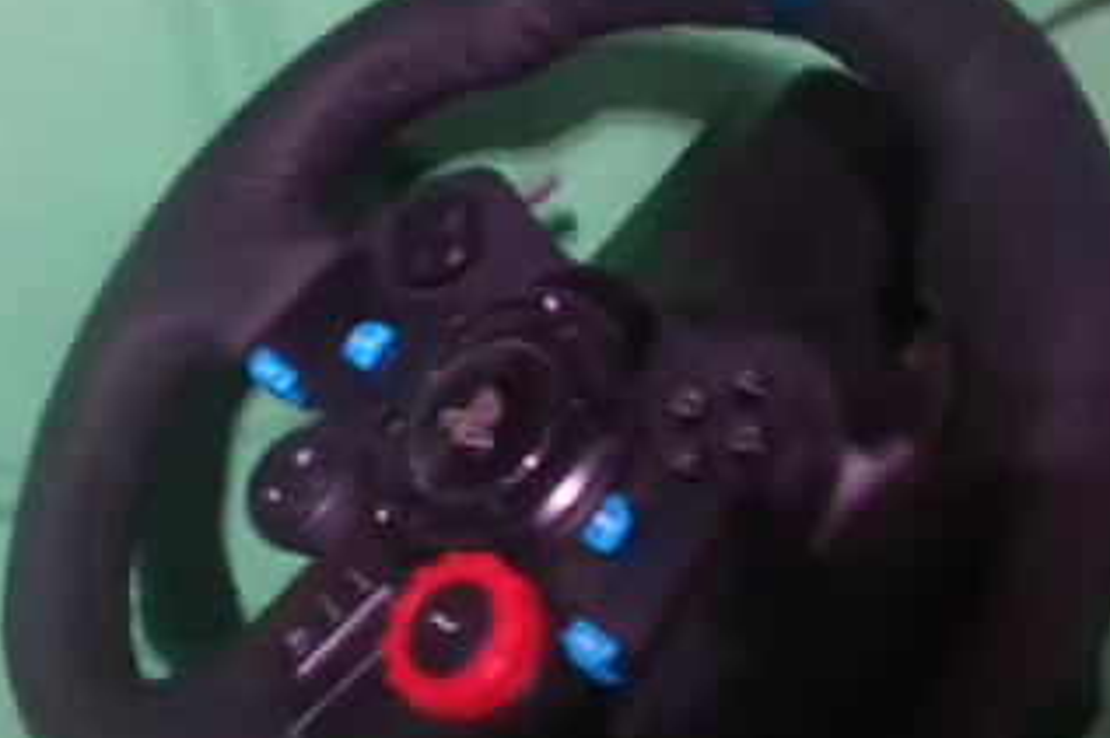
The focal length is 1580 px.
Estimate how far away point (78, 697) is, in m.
0.376
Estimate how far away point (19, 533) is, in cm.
40.9
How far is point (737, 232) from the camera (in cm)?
41.9
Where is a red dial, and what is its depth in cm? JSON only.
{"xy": [463, 638], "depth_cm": 32.2}
